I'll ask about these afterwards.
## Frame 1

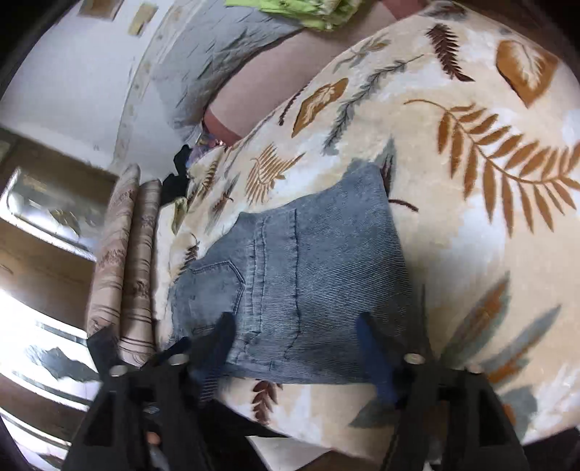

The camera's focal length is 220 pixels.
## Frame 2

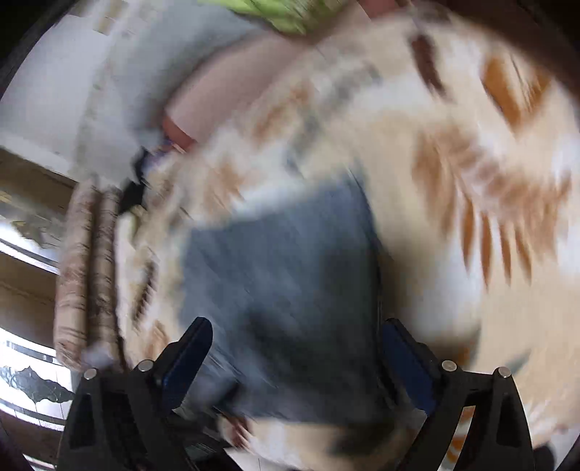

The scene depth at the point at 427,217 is 15.1 cm.
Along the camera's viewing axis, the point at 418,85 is 18.1 cm out.
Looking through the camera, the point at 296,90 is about 36.0 cm away.
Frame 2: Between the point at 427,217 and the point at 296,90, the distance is 38.0 cm.
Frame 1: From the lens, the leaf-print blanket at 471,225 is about 11.4 cm away.
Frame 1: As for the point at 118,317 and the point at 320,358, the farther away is the point at 118,317.
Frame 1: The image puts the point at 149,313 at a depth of 59.1 cm.
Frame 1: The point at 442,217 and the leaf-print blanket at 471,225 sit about 2.3 cm from each other.
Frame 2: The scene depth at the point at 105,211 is 58.6 cm.
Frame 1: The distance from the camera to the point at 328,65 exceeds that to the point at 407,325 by 23.4 cm.
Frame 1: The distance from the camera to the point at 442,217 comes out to 13.2 cm.
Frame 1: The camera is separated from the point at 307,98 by 36.2 cm.
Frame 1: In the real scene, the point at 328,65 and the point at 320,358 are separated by 55.3 cm, point to point.
